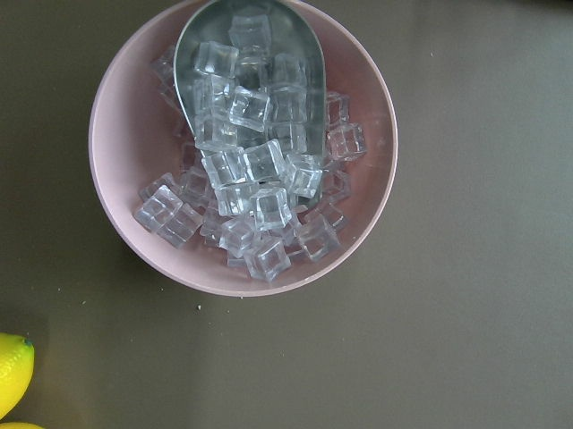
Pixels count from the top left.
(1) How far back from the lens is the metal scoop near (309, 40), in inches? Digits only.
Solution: 10.2
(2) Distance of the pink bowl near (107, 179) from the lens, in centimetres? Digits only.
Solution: 27.5
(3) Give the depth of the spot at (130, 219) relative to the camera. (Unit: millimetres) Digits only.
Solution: 284
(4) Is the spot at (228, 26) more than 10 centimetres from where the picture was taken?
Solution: yes
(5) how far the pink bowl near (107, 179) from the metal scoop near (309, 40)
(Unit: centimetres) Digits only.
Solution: 15.9
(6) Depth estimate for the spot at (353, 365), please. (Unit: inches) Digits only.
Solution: 14.4
